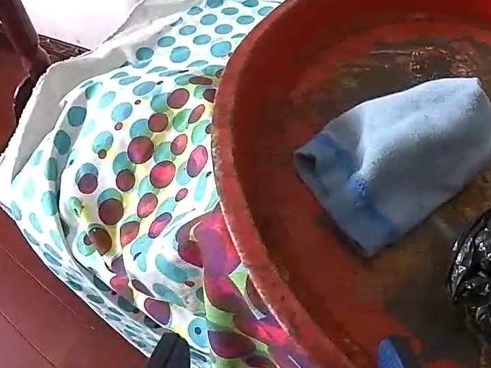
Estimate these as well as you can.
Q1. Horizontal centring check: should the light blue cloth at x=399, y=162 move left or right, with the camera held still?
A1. left

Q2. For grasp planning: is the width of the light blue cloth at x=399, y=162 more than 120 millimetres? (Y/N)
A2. N

